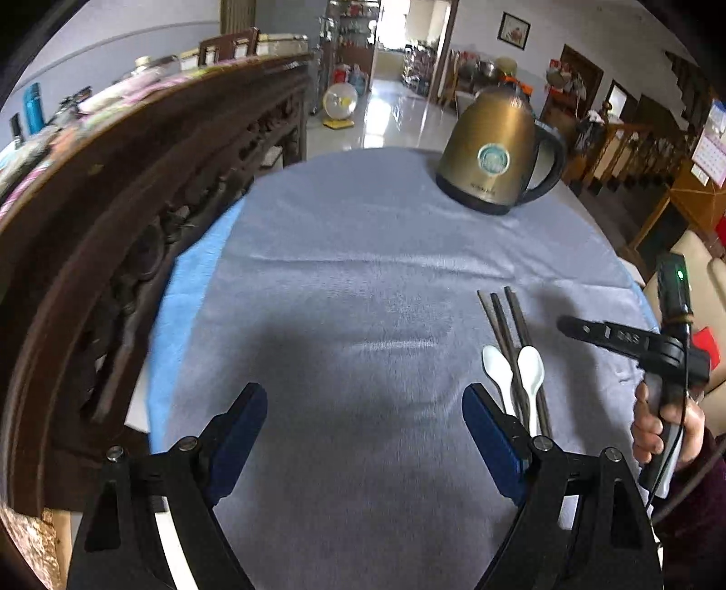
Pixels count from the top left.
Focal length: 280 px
Along the viewing direction, how far away is the gold electric kettle seen at (494,154)?
1) 0.973 m 2) 0.685 m 3) 0.482 m 4) 0.339 m
4) 0.339 m
If I'm looking through this camera, how far away is the table seen at (344,236)?
1) 0.667 m 2) 0.331 m
2) 0.331 m
how about the spot at pixel (315,269), is it farther than 0.1 m from the camera
1) No 2) Yes
2) Yes
Which sits in front relative to the camera, the spot at pixel (432,199) or the spot at pixel (208,244)?
1) the spot at pixel (432,199) 2) the spot at pixel (208,244)
2) the spot at pixel (208,244)
